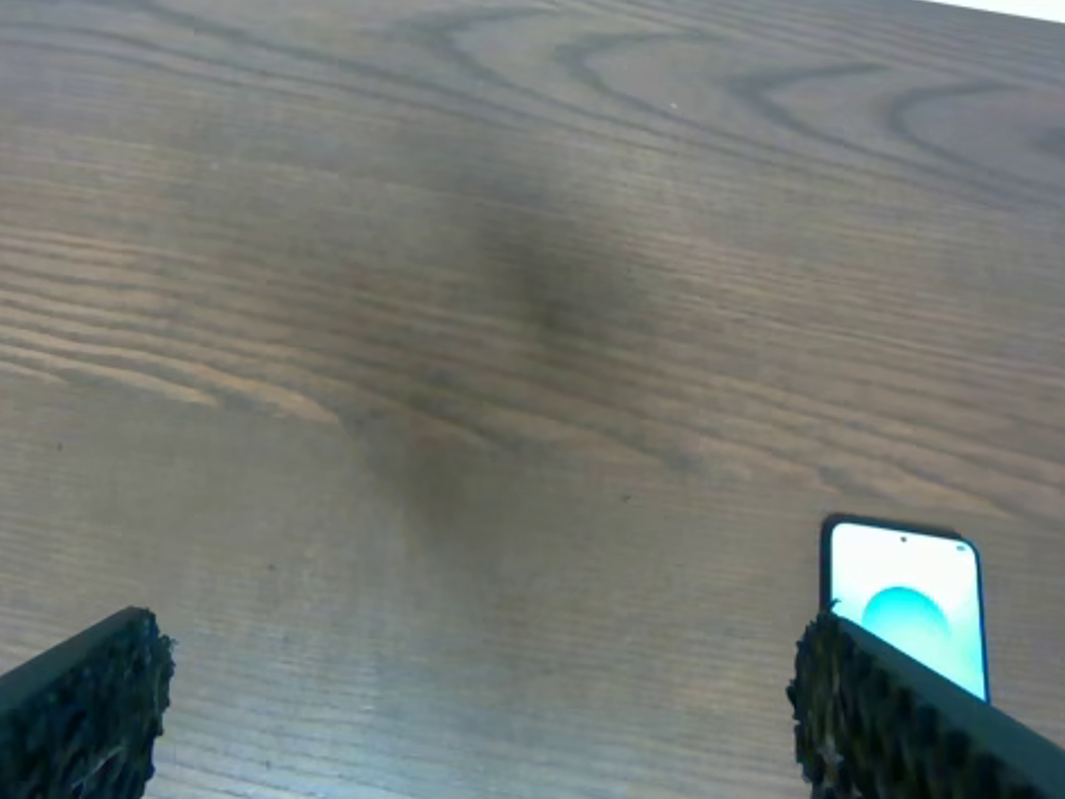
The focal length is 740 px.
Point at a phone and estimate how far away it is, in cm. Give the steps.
Location: (901, 581)
Endpoints: (821, 532), (984, 625)
Size in pixels = √((984 - 821)² + (625 - 532)²) = 188 px
True size ≈ 8.5 cm
Distance from the camera = focal length · true size / size in pixels = 740 · 8.5 / 188 = 33.5 cm
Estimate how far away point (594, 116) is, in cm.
44.4
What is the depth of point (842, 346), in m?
0.40
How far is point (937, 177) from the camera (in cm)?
44.6
